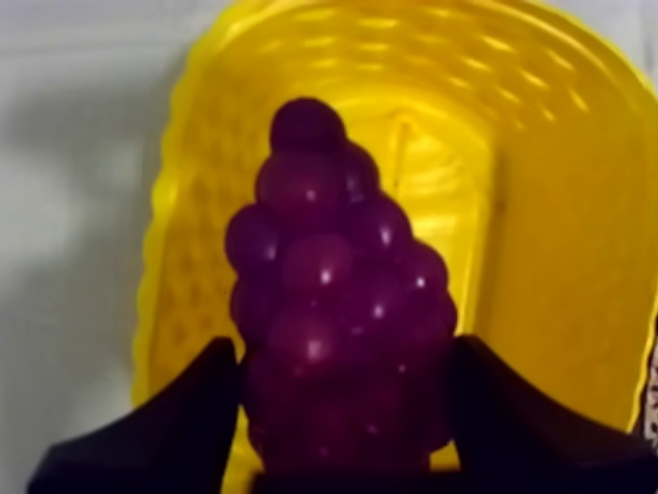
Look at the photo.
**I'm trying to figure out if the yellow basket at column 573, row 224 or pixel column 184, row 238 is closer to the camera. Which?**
pixel column 184, row 238

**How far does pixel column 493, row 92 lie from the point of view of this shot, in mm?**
245 mm

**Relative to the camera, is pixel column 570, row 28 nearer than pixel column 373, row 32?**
yes

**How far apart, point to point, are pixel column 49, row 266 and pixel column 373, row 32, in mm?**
233 mm

